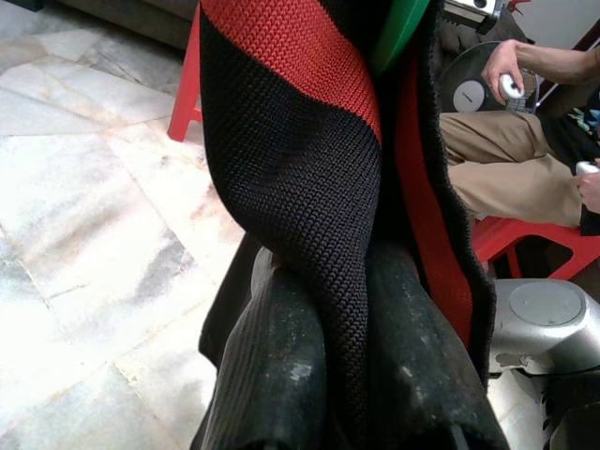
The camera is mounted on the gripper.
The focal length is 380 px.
Tell me the distance between the camera and pixel (53, 105). Answer: 1.06 m
Tell me the distance between the camera and the seated person @ (525, 141). Answer: 0.96 m
Tell me the distance between the camera and pixel (170, 277). Answer: 0.90 m
Tell me the distance between the camera and pixel (464, 250). Answer: 0.08 m
Tell me the distance between the camera and pixel (208, 210). Answer: 1.05 m
Tell me the distance between the camera and pixel (213, 217). Answer: 1.04 m
Is it pixel (107, 101) or pixel (60, 303) that's closer to the camera? Answer: Pixel (60, 303)
What's the as-the-crow-flies distance from pixel (60, 303) to pixel (464, 250)? Answer: 0.89 m
